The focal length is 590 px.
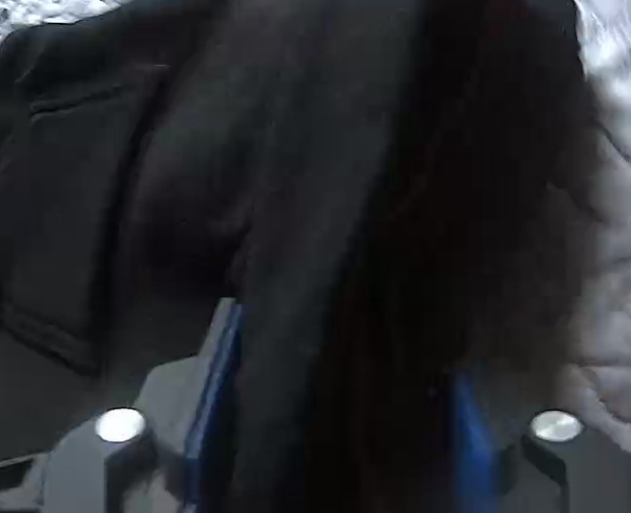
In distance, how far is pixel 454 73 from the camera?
4.26 inches

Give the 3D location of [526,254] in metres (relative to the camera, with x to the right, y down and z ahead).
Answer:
(0.054, 0.000, 0.145)

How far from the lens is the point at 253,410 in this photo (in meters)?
0.095

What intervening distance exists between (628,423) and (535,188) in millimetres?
64

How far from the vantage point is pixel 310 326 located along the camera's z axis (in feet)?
0.317

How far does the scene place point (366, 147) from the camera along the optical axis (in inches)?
4.02

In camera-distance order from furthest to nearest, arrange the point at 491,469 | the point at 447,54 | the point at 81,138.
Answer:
the point at 81,138, the point at 447,54, the point at 491,469

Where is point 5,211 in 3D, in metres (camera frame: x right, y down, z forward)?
(-0.134, -0.016, 0.230)

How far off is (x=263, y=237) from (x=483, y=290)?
0.212 ft

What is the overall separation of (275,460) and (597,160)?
110 mm

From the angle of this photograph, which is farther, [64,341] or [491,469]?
[64,341]

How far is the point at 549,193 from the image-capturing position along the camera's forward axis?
0.146m

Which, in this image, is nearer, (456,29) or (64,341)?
(456,29)

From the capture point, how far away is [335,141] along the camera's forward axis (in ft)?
0.350

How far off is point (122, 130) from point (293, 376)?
0.131 metres

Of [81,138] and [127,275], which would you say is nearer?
[127,275]

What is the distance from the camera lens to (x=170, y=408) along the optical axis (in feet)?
0.285

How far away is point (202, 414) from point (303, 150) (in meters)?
0.053

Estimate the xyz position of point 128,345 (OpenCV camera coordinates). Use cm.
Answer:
(-5.7, 2.8, 17.3)

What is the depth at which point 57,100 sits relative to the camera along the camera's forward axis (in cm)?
23.3

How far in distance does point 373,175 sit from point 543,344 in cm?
6.9

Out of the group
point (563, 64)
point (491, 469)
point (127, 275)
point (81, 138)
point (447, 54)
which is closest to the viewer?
point (491, 469)

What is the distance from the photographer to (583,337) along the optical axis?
132 mm
